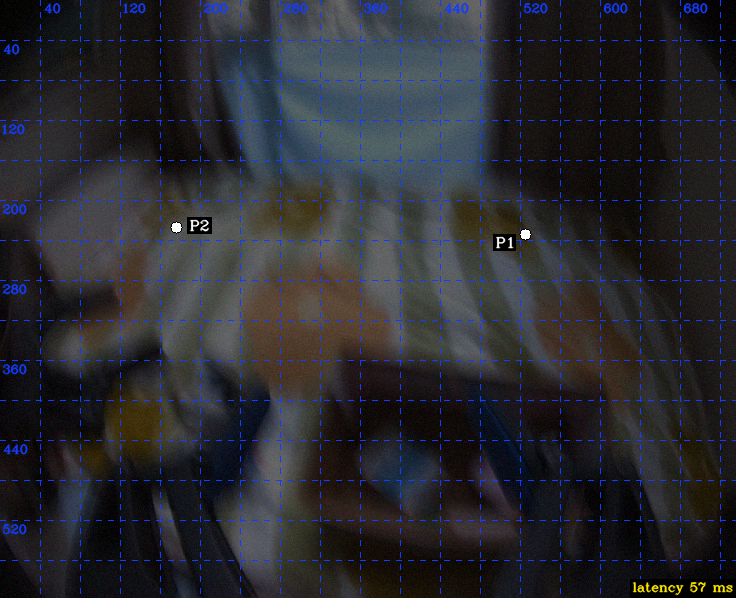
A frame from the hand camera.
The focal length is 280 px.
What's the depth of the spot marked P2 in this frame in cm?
62.4cm
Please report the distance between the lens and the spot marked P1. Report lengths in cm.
62.6cm
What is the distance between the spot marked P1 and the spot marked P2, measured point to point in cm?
93.4cm
